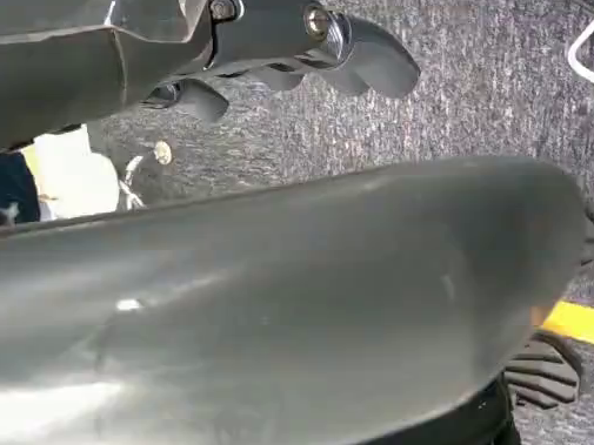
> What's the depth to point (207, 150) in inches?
35.4 inches
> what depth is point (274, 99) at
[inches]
30.4 inches
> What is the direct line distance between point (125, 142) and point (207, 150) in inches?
10.4 inches
